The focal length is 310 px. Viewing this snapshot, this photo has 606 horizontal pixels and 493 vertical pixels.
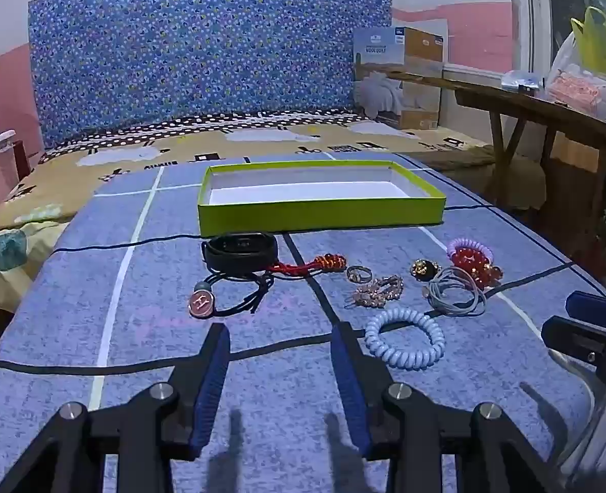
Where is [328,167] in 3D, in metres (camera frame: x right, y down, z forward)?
(0.039, -0.115, 0.451)

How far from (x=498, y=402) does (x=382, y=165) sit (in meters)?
0.384

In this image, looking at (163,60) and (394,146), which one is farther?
(163,60)

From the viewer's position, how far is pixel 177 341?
184mm

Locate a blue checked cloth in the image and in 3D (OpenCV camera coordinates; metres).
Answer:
[181, 348], at (-0.075, 0.064, 0.179)

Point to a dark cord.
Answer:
(202, 302)

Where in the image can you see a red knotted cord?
[314,265]

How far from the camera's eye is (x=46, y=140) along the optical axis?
1.086m

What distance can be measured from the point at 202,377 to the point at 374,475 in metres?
0.099

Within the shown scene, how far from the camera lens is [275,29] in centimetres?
130.5

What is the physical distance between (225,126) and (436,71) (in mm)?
1084

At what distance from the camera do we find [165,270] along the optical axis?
0.252 meters

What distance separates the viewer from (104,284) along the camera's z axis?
0.739 ft

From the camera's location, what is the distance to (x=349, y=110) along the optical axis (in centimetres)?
165.9

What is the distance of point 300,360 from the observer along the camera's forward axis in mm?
177

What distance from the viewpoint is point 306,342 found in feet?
0.624

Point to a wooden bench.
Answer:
(554, 113)

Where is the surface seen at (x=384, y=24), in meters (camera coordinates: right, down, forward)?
(0.507, -1.300, 1.473)

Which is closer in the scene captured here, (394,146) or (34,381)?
(34,381)

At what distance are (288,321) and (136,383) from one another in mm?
107

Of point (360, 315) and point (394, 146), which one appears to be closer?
point (360, 315)

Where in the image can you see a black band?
[240, 249]

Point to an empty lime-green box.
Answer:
(319, 197)
